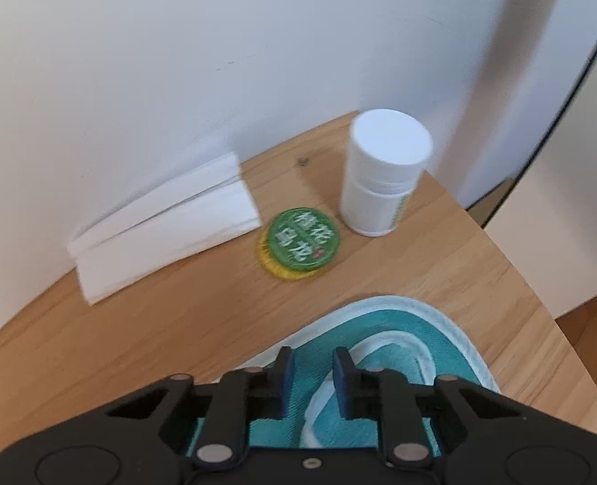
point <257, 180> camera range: 8.5 inches
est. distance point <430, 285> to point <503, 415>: 4.7 inches
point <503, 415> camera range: 2.5 inches
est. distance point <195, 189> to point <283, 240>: 2.7 inches
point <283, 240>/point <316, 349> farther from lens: point <283, 240>
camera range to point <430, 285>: 7.1 inches
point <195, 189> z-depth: 8.1 inches
